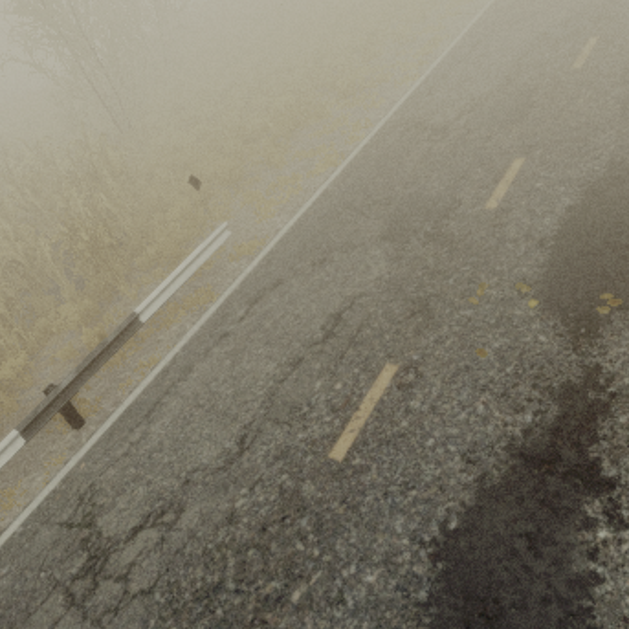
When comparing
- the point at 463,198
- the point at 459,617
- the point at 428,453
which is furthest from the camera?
the point at 463,198

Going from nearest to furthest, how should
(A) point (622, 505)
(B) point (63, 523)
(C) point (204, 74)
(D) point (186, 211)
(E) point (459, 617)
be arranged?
1. (E) point (459, 617)
2. (A) point (622, 505)
3. (B) point (63, 523)
4. (D) point (186, 211)
5. (C) point (204, 74)

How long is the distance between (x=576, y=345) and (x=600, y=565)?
2.63m

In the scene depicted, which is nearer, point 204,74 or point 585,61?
point 585,61

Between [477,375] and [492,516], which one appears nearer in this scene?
[492,516]

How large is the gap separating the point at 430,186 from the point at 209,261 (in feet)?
14.0

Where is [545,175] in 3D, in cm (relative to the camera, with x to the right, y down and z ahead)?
(361, -220, 990)

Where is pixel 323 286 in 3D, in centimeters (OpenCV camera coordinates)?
(9, -42, 928)

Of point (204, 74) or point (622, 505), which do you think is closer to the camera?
point (622, 505)

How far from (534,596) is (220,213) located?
973cm

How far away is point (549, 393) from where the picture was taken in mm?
6608

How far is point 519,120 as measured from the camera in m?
11.6

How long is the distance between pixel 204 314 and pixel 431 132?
20.2 ft

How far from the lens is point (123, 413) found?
838 cm

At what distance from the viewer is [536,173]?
1002 centimetres

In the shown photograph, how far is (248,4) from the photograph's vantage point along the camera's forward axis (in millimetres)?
29533

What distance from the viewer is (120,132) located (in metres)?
18.4

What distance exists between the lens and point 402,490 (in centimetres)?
609

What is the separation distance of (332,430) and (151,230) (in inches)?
329

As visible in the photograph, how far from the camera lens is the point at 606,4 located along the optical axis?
1479 centimetres

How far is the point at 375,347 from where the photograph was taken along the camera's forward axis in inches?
309

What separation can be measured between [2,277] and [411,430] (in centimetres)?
954

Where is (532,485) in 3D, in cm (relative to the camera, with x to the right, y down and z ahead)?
(205, 165, 583)
